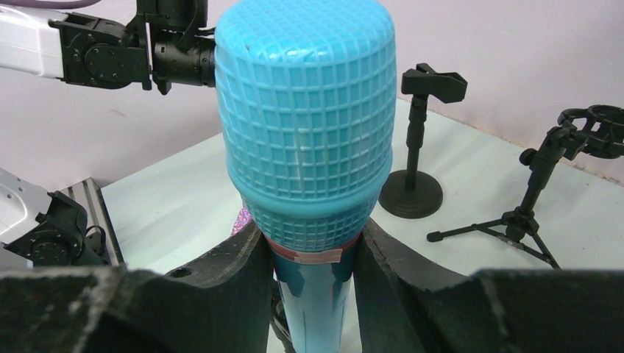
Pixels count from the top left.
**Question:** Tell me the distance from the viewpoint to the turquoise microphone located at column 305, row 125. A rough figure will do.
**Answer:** 2 in

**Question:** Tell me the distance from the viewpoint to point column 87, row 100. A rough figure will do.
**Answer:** 25 in

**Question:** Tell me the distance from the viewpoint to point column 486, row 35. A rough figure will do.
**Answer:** 23 in

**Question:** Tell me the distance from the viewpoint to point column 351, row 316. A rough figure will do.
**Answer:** 16 in

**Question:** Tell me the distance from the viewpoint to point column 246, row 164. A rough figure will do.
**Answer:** 3 in

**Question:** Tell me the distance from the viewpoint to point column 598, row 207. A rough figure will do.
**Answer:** 19 in

